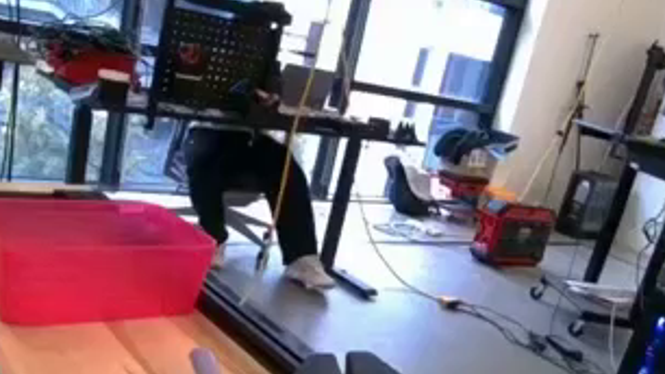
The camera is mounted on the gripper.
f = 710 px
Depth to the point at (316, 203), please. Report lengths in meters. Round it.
4.0m
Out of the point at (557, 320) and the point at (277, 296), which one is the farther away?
The point at (557, 320)
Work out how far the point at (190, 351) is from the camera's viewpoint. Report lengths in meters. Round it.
0.5m
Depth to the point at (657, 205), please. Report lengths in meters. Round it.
4.0m
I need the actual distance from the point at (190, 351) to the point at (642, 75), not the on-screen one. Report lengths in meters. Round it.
5.8m
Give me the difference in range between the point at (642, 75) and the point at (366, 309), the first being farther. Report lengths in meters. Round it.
2.5m
